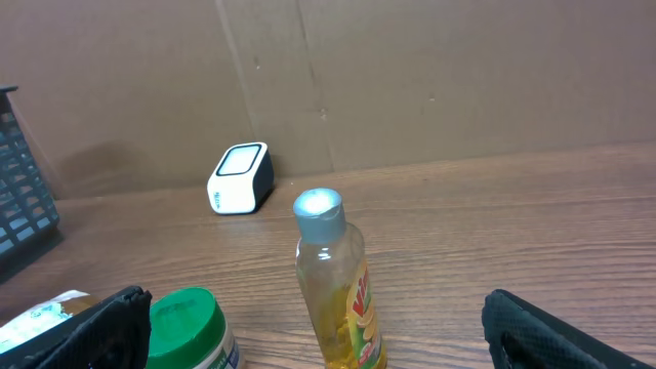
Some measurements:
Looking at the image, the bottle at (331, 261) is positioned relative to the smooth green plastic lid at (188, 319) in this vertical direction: up.
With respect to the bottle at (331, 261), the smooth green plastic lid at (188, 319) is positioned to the left in the frame.
